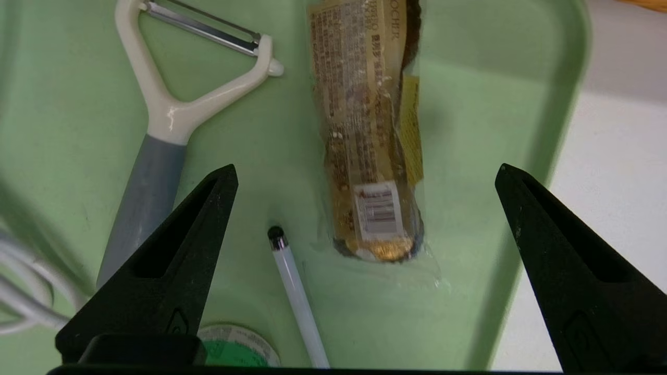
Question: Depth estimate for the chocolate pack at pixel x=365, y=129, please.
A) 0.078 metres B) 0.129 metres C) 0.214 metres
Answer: B

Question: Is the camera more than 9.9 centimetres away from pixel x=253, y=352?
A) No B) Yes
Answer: B

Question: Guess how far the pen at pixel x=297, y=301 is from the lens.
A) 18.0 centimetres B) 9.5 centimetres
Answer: A

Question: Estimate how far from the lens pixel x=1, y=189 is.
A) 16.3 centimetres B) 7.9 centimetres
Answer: A

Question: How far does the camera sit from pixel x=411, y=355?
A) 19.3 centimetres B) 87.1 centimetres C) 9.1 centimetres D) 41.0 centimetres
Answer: A

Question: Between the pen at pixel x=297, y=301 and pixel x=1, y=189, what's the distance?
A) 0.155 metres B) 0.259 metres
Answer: A

